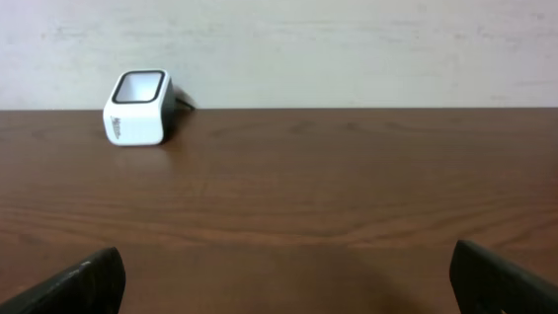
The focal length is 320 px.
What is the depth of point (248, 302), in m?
0.260
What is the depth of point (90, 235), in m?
0.332
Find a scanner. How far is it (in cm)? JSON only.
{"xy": [139, 107], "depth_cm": 46.6}
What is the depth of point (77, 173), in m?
0.436
